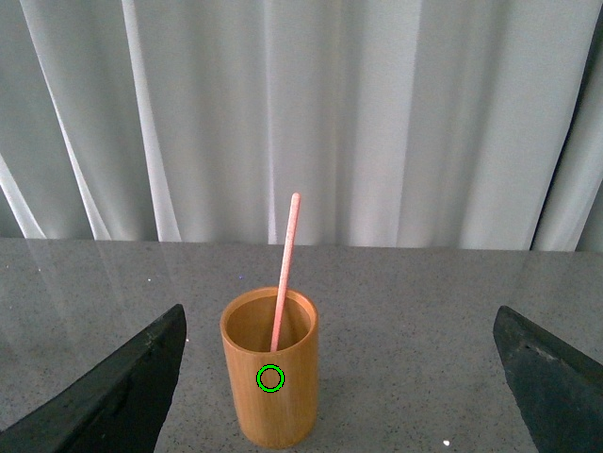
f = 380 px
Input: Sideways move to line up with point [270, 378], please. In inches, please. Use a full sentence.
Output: For the fingers to line up with point [270, 378], the hand should shift 1.3in left.
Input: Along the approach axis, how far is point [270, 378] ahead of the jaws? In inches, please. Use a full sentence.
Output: The approach depth from the fingertips to point [270, 378] is about 4.8in.
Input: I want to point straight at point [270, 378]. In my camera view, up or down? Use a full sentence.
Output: In the wrist camera frame, the gripper points at point [270, 378] by going down.
